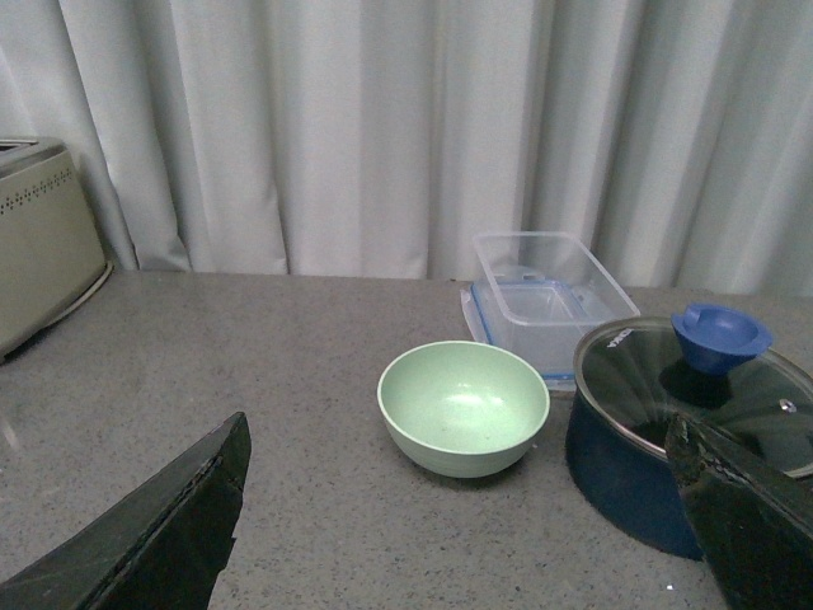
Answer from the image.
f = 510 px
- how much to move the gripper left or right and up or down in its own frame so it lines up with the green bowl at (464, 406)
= 1.7 inches right and 9.0 inches down
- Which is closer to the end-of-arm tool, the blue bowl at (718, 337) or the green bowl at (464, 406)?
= blue bowl
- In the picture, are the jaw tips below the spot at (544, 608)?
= no
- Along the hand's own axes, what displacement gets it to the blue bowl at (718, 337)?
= 7.7 inches right, 4.3 inches down and 8.0 inches forward
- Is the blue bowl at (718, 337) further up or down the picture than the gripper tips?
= up
